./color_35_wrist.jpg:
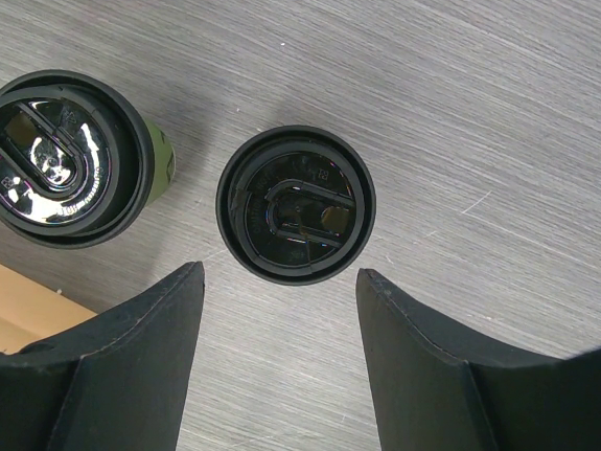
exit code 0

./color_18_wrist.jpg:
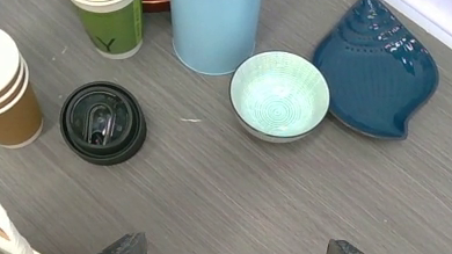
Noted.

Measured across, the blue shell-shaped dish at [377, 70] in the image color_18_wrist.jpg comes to 0.146 m.
